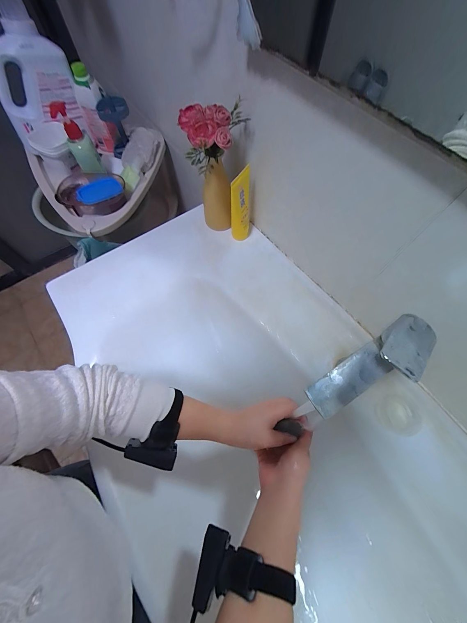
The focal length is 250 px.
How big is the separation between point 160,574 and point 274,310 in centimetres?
45.0

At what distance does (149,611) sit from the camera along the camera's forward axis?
32.5 centimetres

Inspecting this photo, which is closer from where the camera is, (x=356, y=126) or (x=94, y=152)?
(x=356, y=126)

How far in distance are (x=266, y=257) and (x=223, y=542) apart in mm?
468

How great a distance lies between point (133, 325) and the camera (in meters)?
0.535

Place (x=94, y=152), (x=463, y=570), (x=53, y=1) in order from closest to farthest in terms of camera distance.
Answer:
(x=463, y=570) → (x=94, y=152) → (x=53, y=1)

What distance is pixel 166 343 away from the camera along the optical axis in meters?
0.538

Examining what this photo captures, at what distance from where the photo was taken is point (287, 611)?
24.5cm

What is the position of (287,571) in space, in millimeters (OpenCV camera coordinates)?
(58, 278, 266)

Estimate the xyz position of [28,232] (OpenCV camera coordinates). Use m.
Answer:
(-1.121, -0.433, 1.362)

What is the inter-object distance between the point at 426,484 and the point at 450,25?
6.321ft

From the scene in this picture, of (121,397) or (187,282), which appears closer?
(121,397)

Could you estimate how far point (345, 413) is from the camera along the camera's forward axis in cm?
44.2

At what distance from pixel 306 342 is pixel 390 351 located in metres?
0.239

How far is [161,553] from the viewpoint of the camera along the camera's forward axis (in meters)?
0.375

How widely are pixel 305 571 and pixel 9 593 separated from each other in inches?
17.89

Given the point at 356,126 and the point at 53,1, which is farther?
the point at 53,1

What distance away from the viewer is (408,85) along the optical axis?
1.350 metres

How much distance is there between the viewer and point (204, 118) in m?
0.377

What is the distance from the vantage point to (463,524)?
0.374 metres

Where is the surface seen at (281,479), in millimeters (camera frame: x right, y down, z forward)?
(64, 224, 332)

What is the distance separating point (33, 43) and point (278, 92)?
64.4 cm

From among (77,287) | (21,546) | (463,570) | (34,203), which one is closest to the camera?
(21,546)
